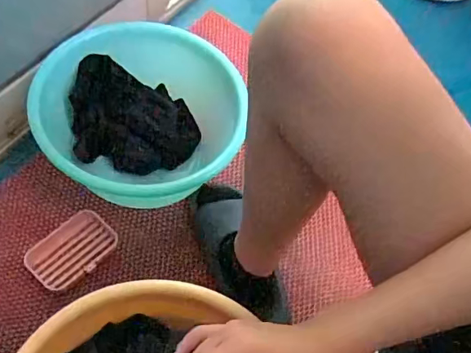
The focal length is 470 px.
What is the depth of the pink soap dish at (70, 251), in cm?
74.0
